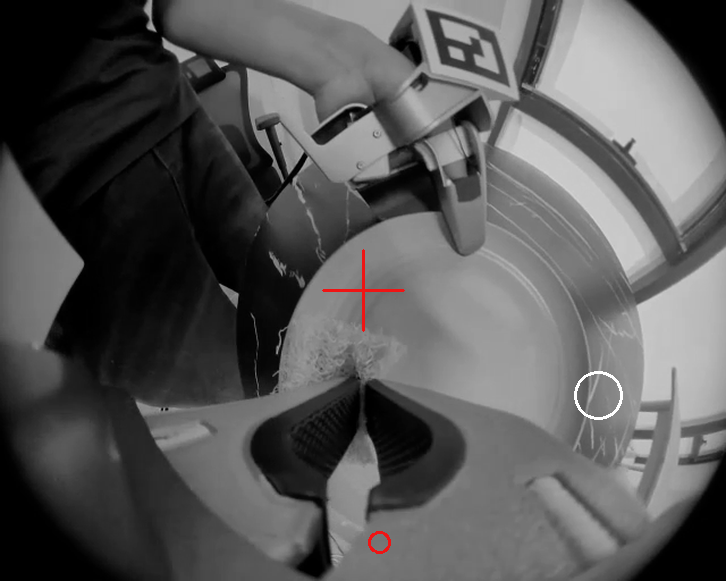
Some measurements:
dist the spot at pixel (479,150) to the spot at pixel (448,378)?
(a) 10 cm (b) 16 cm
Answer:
(b)
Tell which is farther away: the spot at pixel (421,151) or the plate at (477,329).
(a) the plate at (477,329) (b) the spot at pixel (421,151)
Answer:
(a)
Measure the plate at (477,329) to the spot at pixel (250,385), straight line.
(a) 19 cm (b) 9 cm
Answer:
(a)
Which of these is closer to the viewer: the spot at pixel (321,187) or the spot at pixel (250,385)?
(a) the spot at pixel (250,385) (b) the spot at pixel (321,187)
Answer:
(a)
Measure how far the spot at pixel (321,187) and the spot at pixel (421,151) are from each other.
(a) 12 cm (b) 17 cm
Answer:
(b)
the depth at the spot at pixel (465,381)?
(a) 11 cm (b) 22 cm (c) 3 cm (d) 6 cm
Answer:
(a)
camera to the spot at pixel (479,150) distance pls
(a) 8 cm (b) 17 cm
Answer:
(a)
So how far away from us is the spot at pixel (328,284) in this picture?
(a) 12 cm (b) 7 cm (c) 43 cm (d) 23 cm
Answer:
(a)
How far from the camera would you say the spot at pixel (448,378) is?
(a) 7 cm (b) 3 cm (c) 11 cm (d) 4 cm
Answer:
(c)
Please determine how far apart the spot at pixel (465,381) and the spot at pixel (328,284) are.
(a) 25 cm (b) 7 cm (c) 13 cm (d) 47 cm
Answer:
(c)
